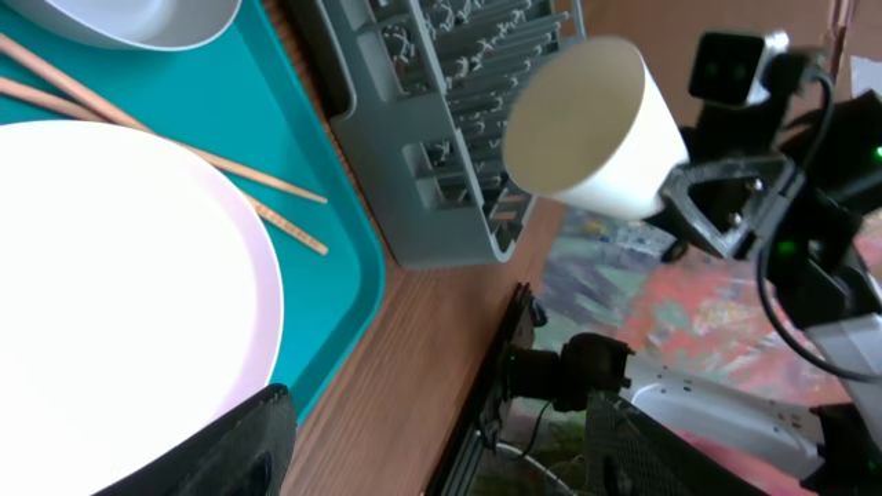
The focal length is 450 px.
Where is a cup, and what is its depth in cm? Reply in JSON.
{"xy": [593, 142], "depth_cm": 20.4}
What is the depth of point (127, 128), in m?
0.207
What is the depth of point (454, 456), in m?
0.496
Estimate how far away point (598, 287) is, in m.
1.110
